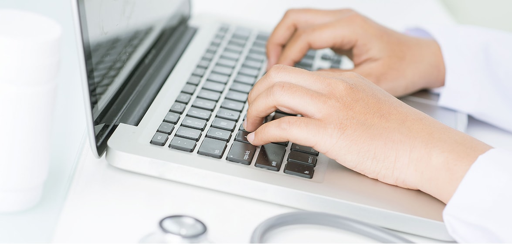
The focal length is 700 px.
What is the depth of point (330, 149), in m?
0.472
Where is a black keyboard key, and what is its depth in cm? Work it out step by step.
Pixel: (271, 156)
Edges: (256, 166), (284, 147)
Apparent span = √((284 − 256)² + (166 − 147)²) = 34 px
Real span ≈ 2.4 cm
Distance = focal length × real span / apparent span = 700 × 2.4 / 34 = 49.4 cm
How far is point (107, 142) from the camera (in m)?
0.468
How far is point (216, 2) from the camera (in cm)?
81.1
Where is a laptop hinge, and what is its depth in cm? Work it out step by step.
Pixel: (149, 77)
Edges: (101, 144), (187, 23)
Apparent span = √((187 − 101)² + (144 − 23)²) = 148 px
Real span ≈ 12.0 cm
Distance = focal length × real span / apparent span = 700 × 12.0 / 148 = 56.8 cm
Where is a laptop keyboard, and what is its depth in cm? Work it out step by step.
Pixel: (231, 108)
Edges: (202, 57), (268, 169)
Apparent span = √((268 − 202)² + (169 − 57)²) = 130 px
Real span ≈ 9.7 cm
Distance = focal length × real span / apparent span = 700 × 9.7 / 130 = 52.2 cm
